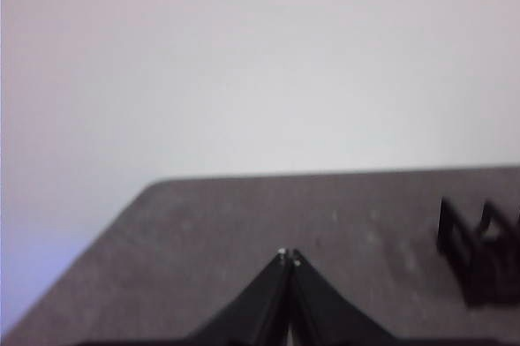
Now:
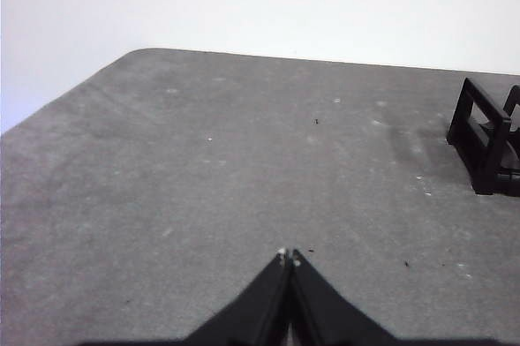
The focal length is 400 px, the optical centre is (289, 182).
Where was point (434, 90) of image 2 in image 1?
[422, 194]
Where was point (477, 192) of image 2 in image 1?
[468, 305]
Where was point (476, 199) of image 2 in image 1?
[468, 315]
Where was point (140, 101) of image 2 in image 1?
[160, 241]
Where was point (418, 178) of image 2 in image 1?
[414, 297]
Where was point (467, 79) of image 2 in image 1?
[443, 199]
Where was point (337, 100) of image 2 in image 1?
[334, 216]
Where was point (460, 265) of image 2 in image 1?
out of view
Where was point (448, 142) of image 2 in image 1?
[439, 252]
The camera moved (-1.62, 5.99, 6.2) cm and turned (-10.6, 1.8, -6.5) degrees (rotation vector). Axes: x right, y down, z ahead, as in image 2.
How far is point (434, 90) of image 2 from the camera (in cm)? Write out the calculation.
Match in image 1: (422, 194)
Lens distortion: small
Without the rotation = (422, 194) rotated by (10.6, -1.8, 6.5) degrees = (411, 134)
Parallax in y = 134 − 90 = 44 px
Pixels from centre = 134 − 182 = -48 px
Depth = (focal length × move down − pixels from centre × move ahead) ÷ parallax = (400 × 5.99 − (-48) × 6.2) ÷ 44 = (2396 − (-297.6)) ÷ 44 = 2693.6 ÷ 44 = 61.2 cm
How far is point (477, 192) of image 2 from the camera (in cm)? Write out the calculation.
Match in image 1: (468, 305)
Lens distortion: small
Without the rotation = (468, 305) rotated by (10.6, -1.8, 6.5) degrees = (436, 244)
Parallax in y = 244 − 192 = 52 px
Pixels from centre = 244 − 182 = 62 px
Depth = (focal length × move down − pixels from centre × move ahead) ÷ parallax = (400 × 5.99 − 62 × 6.2) ÷ 52 = (2396 − 384.4) ÷ 52 = 2011.6 ÷ 52 = 38.7 cm
